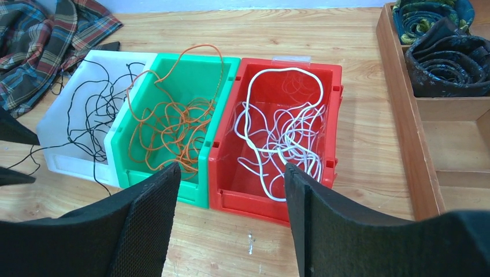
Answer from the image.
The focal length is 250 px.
Question: Is the wooden tray seen at (443, 124) less than 10 centimeters from where the fingers end?
Answer: no

